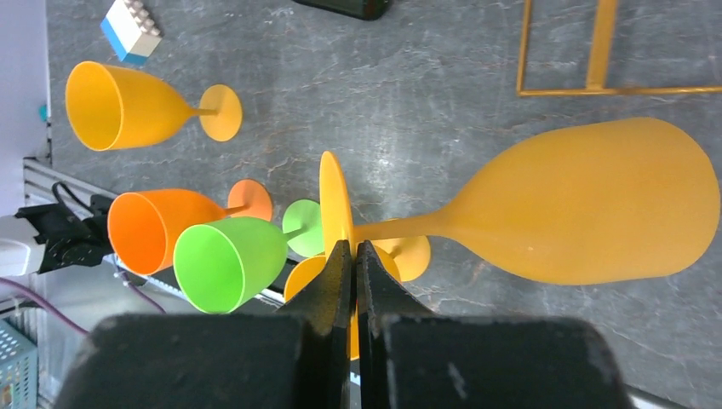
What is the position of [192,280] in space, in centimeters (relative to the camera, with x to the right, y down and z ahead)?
(-15.7, 7.1, 34.5)

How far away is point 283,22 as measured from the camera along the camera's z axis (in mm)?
436

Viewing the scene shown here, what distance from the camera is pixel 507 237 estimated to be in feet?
0.524

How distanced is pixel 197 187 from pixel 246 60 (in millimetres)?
197

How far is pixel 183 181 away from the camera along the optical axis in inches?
21.48

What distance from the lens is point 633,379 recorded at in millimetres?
350

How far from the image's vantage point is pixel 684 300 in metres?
0.324

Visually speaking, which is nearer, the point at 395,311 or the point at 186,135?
the point at 395,311

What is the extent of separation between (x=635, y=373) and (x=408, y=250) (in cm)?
24.6

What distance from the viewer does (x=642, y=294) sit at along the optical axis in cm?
33.6

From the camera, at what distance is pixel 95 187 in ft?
2.062

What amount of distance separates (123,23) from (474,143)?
0.493 meters

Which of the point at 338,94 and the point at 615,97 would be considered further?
the point at 338,94

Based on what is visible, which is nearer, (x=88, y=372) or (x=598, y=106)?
(x=88, y=372)

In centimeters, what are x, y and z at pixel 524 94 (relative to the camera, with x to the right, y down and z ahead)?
(15.2, -10.2, 33.6)

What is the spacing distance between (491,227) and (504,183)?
0.020 metres

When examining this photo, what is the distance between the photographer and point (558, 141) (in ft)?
0.549

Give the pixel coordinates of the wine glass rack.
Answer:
(600, 43)
